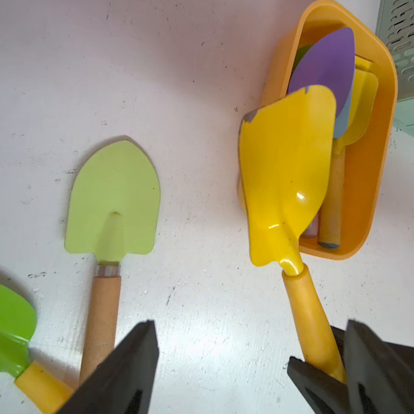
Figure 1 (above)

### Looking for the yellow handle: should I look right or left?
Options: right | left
right

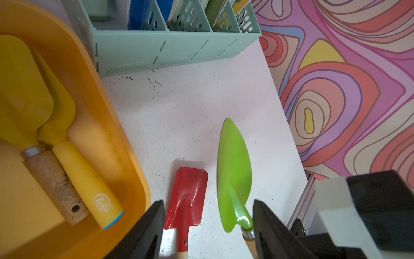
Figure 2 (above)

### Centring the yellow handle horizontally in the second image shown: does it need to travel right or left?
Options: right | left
right

